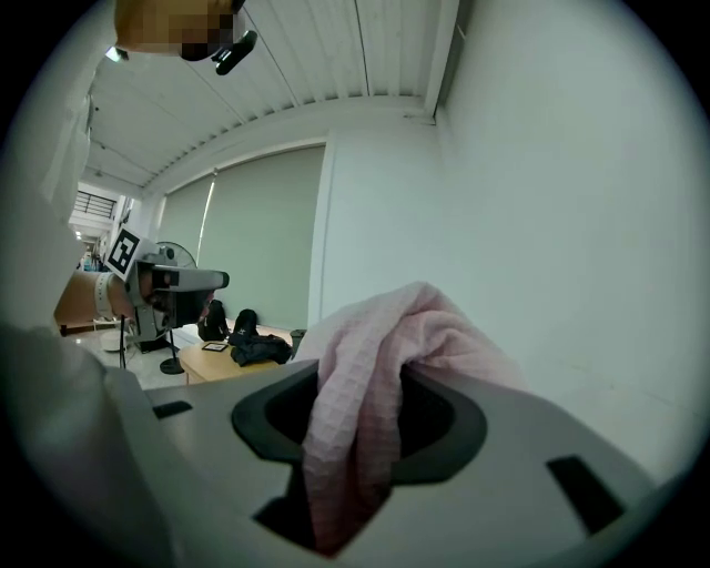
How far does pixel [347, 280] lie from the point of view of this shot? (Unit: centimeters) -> 116.6 cm or so.
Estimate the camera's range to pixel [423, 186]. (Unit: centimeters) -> Somewhere near 109.2 cm.
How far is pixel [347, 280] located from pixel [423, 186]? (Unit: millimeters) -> Straight line: 882 mm.
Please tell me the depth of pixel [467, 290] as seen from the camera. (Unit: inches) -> I'd say 34.4 in.
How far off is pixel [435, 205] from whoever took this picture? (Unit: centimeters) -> I'd estimate 107.8 cm.
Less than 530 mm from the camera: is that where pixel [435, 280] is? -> no
